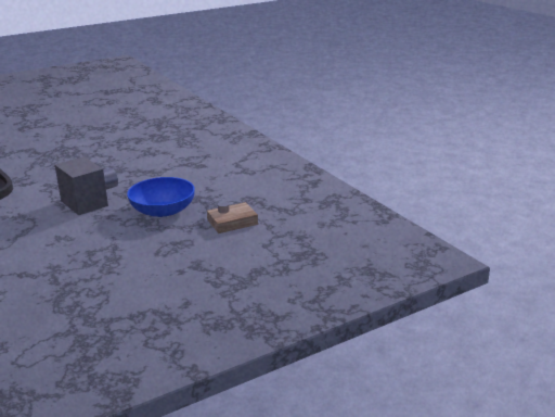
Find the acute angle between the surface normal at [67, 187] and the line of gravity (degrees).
90°
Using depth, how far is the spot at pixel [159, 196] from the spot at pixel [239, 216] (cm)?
18 centimetres
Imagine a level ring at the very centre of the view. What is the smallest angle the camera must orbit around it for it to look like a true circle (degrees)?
63°
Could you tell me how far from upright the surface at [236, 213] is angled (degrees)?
89°
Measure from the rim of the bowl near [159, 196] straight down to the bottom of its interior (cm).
3 centimetres
